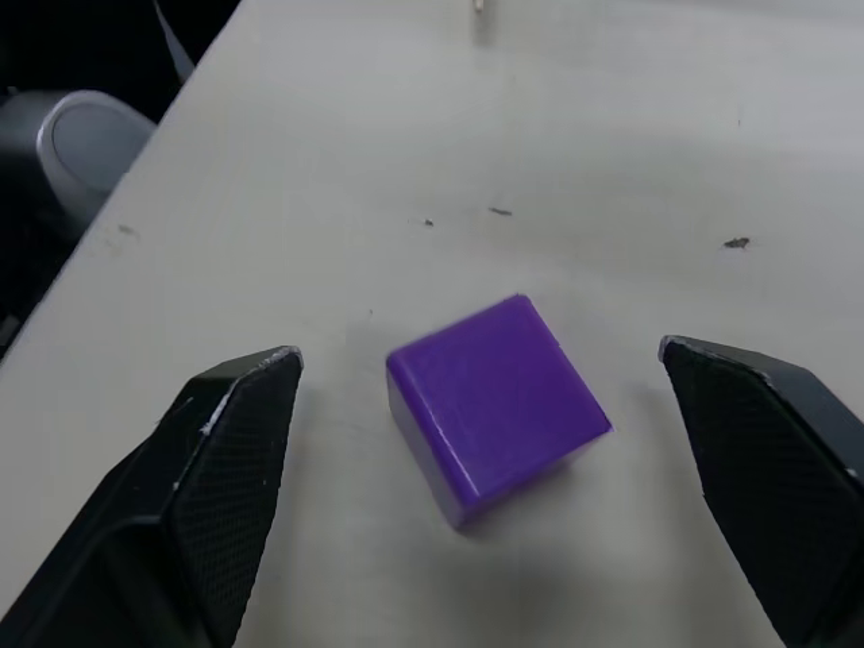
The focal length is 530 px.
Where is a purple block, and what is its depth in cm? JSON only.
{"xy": [496, 407], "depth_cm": 8.5}
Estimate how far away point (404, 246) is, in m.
0.13
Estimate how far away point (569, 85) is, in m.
0.16
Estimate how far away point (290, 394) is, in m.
0.10
